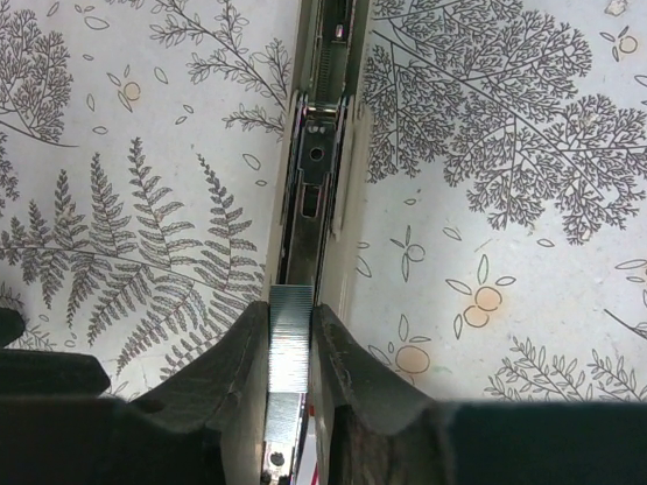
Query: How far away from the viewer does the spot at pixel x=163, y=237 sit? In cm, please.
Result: 21 cm
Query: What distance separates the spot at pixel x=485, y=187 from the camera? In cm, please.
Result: 19 cm
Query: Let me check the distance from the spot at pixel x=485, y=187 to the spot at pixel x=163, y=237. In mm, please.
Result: 128 mm
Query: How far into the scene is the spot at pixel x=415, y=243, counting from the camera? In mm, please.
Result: 193 mm
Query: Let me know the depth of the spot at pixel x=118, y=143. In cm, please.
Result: 21 cm
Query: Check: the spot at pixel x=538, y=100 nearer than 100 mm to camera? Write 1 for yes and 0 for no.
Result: 0
